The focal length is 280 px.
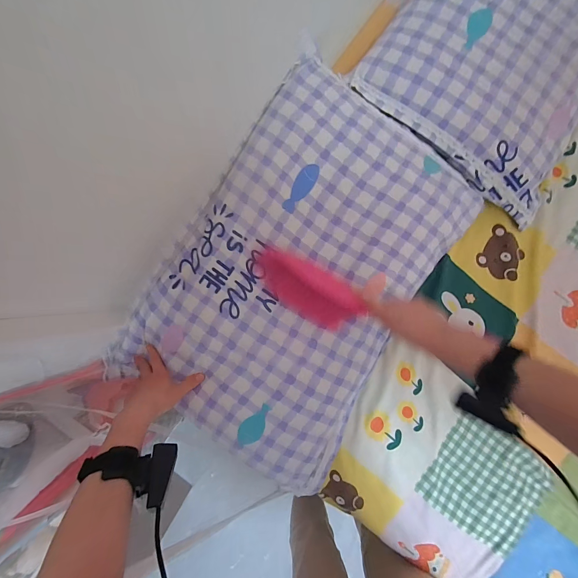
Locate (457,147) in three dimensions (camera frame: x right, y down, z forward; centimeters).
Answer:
(29.4, -24.7, 47.7)

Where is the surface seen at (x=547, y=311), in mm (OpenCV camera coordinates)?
(522, 46, 548)

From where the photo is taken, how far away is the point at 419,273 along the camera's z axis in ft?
1.691

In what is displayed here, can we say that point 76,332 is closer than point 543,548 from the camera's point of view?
Yes

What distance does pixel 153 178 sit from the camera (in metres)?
0.434

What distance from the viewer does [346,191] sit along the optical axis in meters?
0.483

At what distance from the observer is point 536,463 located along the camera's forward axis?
54.1cm

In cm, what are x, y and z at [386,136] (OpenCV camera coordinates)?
(16.9, -26.4, 47.5)

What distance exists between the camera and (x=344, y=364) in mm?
497

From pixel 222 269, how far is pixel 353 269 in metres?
0.236

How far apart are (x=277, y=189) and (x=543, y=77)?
48.2 centimetres

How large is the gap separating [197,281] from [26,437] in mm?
340

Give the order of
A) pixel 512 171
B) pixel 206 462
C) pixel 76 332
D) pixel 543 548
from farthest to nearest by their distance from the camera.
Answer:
pixel 206 462 > pixel 543 548 > pixel 512 171 > pixel 76 332

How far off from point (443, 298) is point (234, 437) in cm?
47.5

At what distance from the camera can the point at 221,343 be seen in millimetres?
479

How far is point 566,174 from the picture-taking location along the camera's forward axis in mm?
539

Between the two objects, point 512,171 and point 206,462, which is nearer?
point 512,171

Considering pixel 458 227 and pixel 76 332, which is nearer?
pixel 76 332

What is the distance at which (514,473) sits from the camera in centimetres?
53.8

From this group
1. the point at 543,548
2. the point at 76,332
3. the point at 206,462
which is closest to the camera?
the point at 76,332

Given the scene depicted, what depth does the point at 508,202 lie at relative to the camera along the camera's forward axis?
0.502 meters

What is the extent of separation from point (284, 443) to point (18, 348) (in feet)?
1.294

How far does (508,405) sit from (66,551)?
46.7 centimetres
